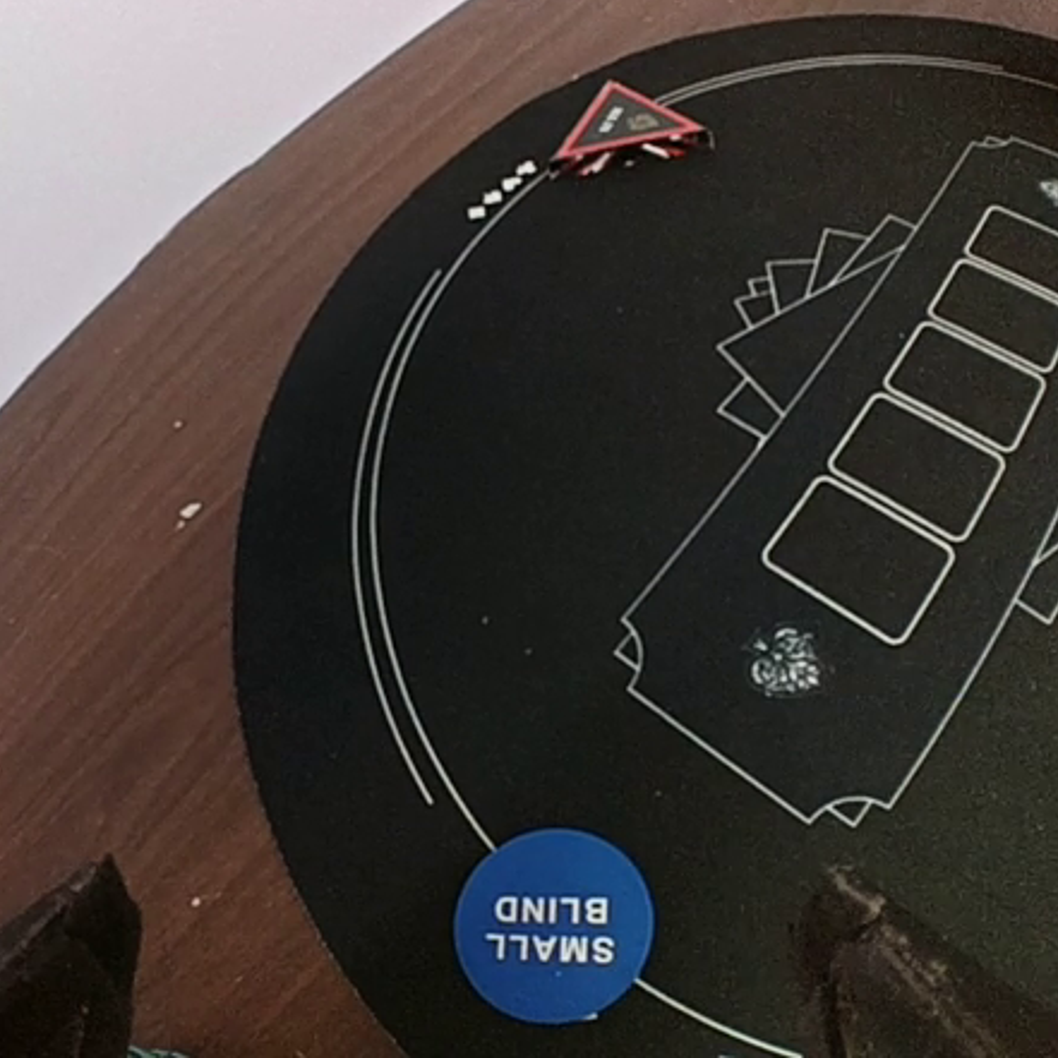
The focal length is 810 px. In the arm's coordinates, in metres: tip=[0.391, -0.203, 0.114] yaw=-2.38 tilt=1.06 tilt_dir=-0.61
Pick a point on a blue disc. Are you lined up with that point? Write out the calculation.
Blue disc: pixel (555, 927)
Spot straight below the gripper: (602, 950)
Error right in the picture ~ -0.011 m
Error up in the picture ~ 0.006 m
Picture right, in the arm's axes = (cos(yaw), sin(yaw)) = (cos(-2.38), sin(-2.38)) = (-0.724, -0.690)
Picture up, in the arm's axes = (-sin(yaw), cos(yaw)) = (0.690, -0.724)
Move = error right * picture right + error up * picture up = -0.011 * (-0.724, -0.690) + 0.006 * (0.690, -0.724) = (0.012, 0.003) m
New position = tip + move = (0.391, -0.203) + (0.012, 0.003) = (0.403, -0.200) m
Length of the move = sqrt(0.012**2 + 0.003**2) = 0.012 m
Lined up (within 0.02 m)? 0.012 < 0.02, so yes
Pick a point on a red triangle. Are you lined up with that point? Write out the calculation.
Red triangle: pixel (627, 123)
Spot straight below the gripper: (602, 950)
Error right in the picture ~ 0.045 m
Error up in the picture ~ 0.299 m
Picture right, in the arm's axes = (cos(yaw), sin(yaw)) = (cos(-2.38), sin(-2.38)) = (-0.724, -0.690)
Picture up, in the arm's axes = (-sin(yaw), cos(yaw)) = (0.690, -0.724)
Move = error right * picture right + error up * picture up = 0.045 * (-0.724, -0.690) + 0.299 * (0.690, -0.724) = (0.174, -0.248) m
New position = tip + move = (0.391, -0.203) + (0.174, -0.248) = (0.565, -0.451) m
Length of the move = sqrt(0.174**2 + (-0.248)**2) = 0.303 m
Lined up (within 0.02 m)? 0.303 >= 0.02, so no
